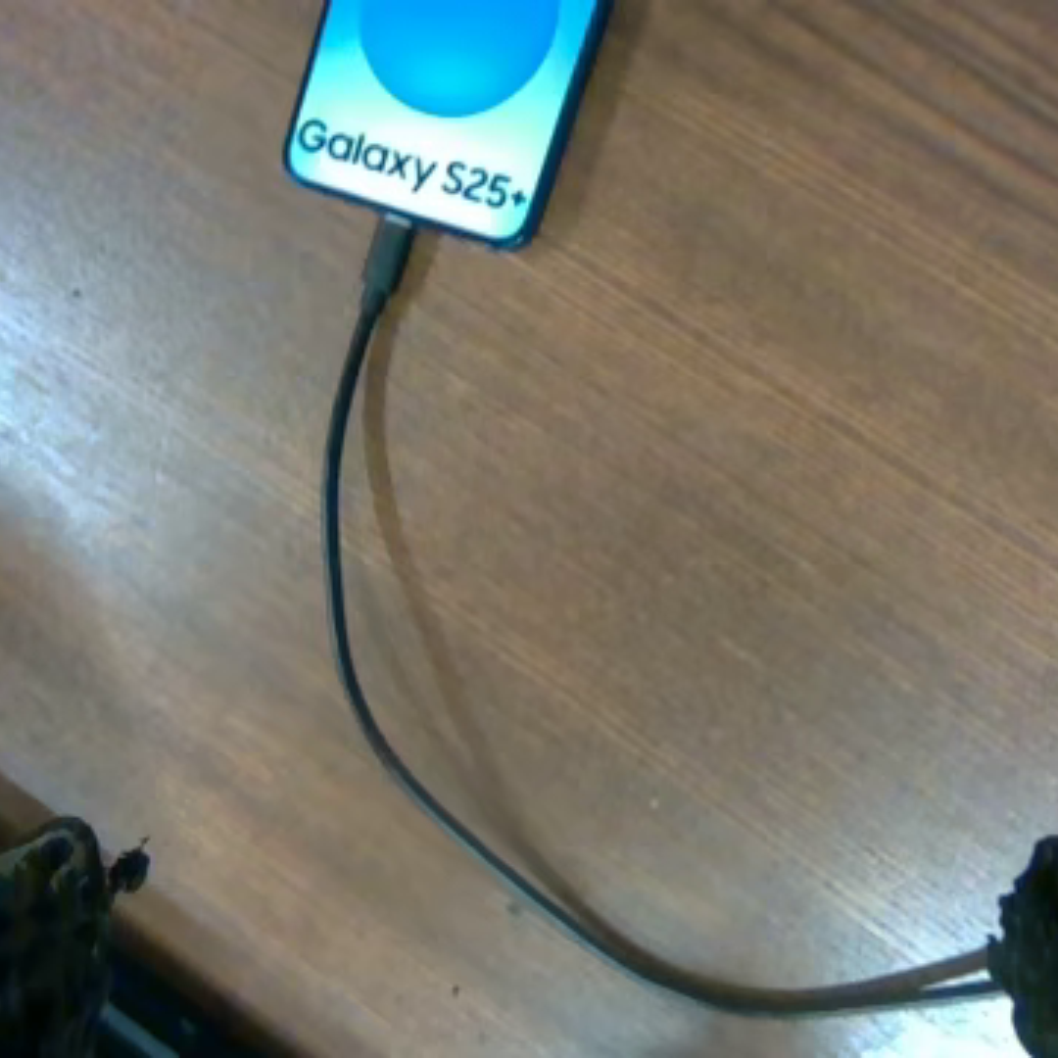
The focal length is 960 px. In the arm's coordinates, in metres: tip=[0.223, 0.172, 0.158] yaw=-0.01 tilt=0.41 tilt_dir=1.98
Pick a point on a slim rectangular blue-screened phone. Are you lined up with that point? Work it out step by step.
Slim rectangular blue-screened phone: at (445, 77)
Spot straight below the gripper: (683, 624)
Gap right in the picture ≈ -0.063 m
Gap up in the picture ≈ 0.144 m
Picture right, in the arm's axes = (cos(yaw), sin(yaw)) = (cos(-0.01), sin(-0.01)) = (1.000, -0.010)
Picture up, in the arm's axes = (-sin(yaw), cos(yaw)) = (0.010, 1.000)
Move = gap right × picture right + gap up × picture up = -0.063 × (1.000, -0.010) + 0.144 × (0.010, 1.000) = (-0.062, 0.145) m
Target = tip + move = (0.223, 0.172) + (-0.062, 0.145) = (0.161, 0.317) m
Distance to move = √((-0.062)² + 0.145²) = 0.158 m
Lined up (within 0.02 m)? 0.158 ≥ 0.02, so no
